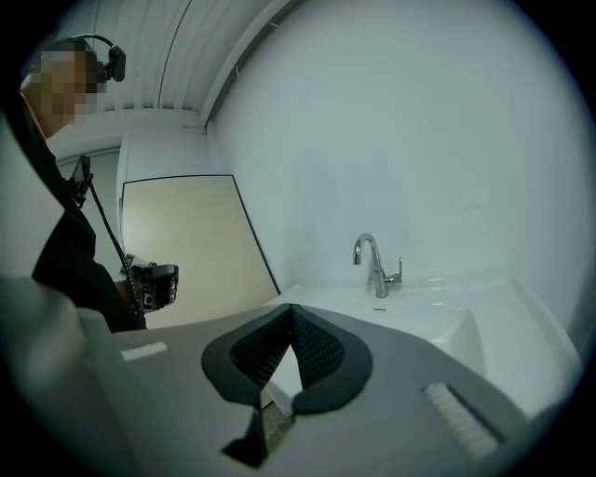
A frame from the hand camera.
Calculate the distance from the spot at pixel 208,240 to the faucet at 380,280. Measure in centimetres. Digits only. -> 99.9
is the spot at pixel 208,240 more distant from the lens than the faucet at 380,280
Reply YES or NO. -> YES
For this image, is the camera closer to the spot at pixel 184,164 or not, when compared with the spot at pixel 339,116? Reply YES or NO. -> NO
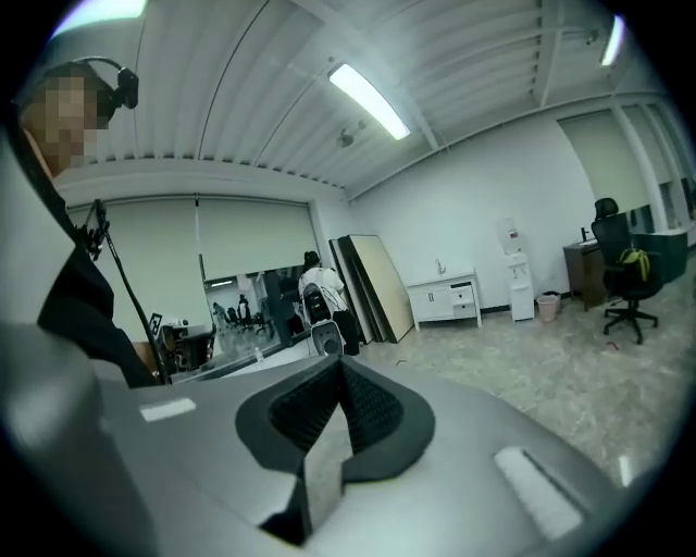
Calculate the distance from the spot at pixel 480,242 to the spot at pixel 347,139. Measure in centimetres. Digits only. -> 234.5
is the spot at pixel 361,249 more distant from the lens than the spot at pixel 244,345
Reply YES or NO. -> YES
For this image, is the camera closer to the spot at pixel 480,314 or not, when compared with the spot at pixel 299,213? Reply YES or NO. -> YES
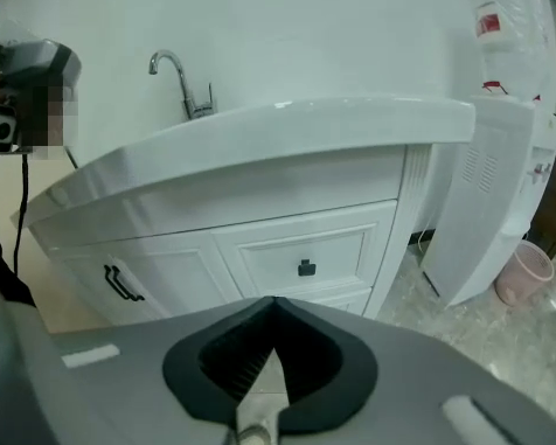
Calculate the distance from the spot at pixel 219,84 to the spot at pixel 250,173. Measure in centimetres. Digits only. -> 52.8
is the spot at pixel 327,185 more distant from the lens than the spot at pixel 325,116
Reply YES or NO. -> YES
For this image, is the camera closer to the spot at pixel 168,197 or not, when compared with the spot at pixel 353,65? Reply YES or NO. -> YES
